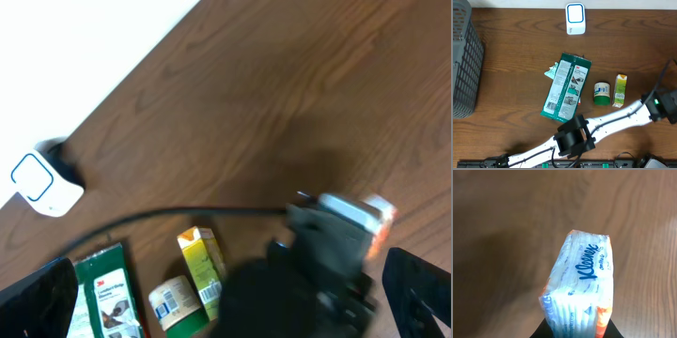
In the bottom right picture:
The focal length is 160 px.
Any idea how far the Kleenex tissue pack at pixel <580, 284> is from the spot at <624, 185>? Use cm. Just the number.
30
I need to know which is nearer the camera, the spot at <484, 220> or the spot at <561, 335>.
spot at <561, 335>
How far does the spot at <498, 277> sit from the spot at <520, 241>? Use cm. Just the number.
6
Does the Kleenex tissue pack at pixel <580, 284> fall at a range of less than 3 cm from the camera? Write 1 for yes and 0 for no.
0
